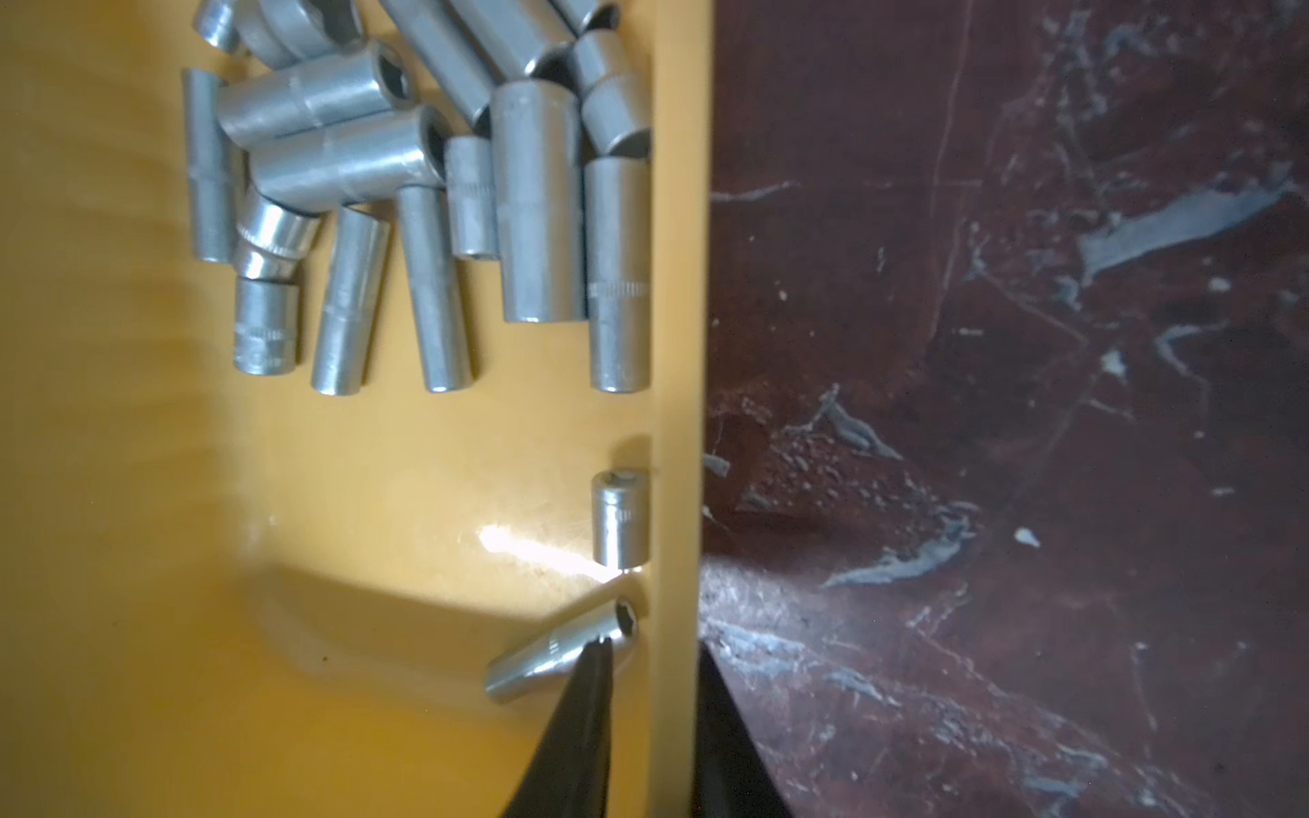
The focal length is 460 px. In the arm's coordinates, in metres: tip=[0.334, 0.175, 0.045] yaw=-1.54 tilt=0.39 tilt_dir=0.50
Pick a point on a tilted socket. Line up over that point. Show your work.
Tilted socket: pixel (530, 669)
Where the gripper would land: (669, 586)
Offset right in the picture ≈ -0.039 m
Offset up in the picture ≈ -0.023 m
Picture right, in the arm's axes = (cos(yaw), sin(yaw)) = (cos(-1.54), sin(-1.54)) = (0.031, -1.000)
Picture up, in the arm's axes = (-sin(yaw), cos(yaw)) = (1.000, 0.031)
Move = offset right × picture right + offset up × picture up = -0.039 × (0.031, -1.000) + (-0.023) × (1.000, 0.031) = (-0.024, 0.038) m
Goal = tip + move = (0.334, 0.175) + (-0.024, 0.038) = (0.310, 0.213) m
Distance to move = √((-0.024)² + 0.038²) = 0.045 m
Lined up already (within 0.02 m)? 0.045 ≥ 0.02, so no
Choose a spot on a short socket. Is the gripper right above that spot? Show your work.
Short socket: pixel (620, 521)
Where the gripper would land: (669, 586)
Offset right in the picture ≈ -0.010 m
Offset up in the picture ≈ 0.022 m
Picture right, in the arm's axes = (cos(yaw), sin(yaw)) = (cos(-1.54), sin(-1.54)) = (0.031, -1.000)
Picture up, in the arm's axes = (-sin(yaw), cos(yaw)) = (1.000, 0.031)
Move = offset right × picture right + offset up × picture up = -0.010 × (0.031, -1.000) + 0.022 × (1.000, 0.031) = (0.022, 0.011) m
Goal = tip + move = (0.334, 0.175) + (0.022, 0.011) = (0.356, 0.186) m
Distance to move = √(0.022² + 0.011²) = 0.025 m
Lined up (within 0.02 m)? 0.025 ≥ 0.02, so no
